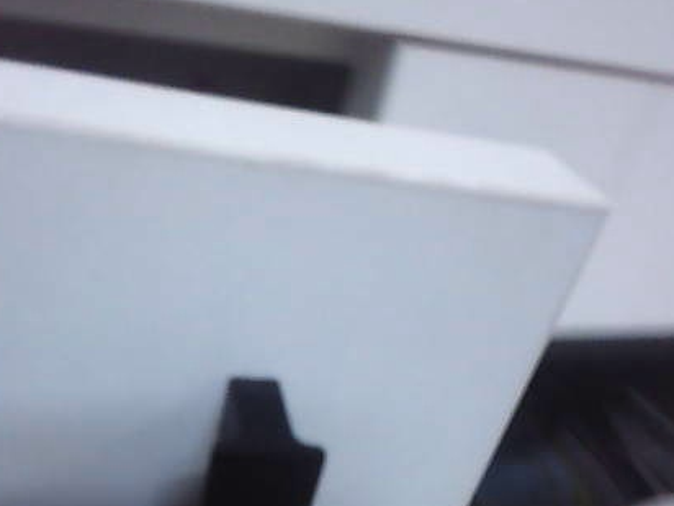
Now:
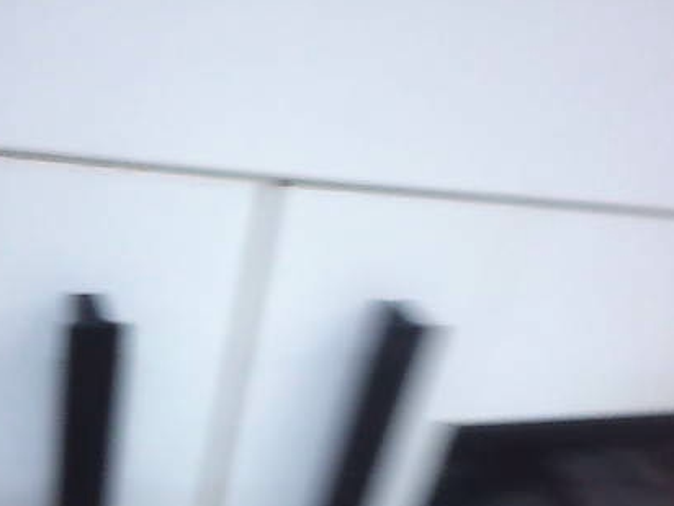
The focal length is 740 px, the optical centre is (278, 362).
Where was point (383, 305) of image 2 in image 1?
hidden
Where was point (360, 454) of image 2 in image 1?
hidden
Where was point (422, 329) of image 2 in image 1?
hidden
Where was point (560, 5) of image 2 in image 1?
out of view
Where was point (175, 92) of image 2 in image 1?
out of view
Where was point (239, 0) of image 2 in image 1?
out of view
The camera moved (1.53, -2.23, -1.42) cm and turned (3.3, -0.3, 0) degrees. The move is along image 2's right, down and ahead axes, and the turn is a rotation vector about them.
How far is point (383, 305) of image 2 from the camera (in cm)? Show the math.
In image 1: hidden, so can't triangulate
Depth ~ 19.0 cm
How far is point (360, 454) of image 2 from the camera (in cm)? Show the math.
In image 1: hidden, so can't triangulate
Depth ~ 20.3 cm
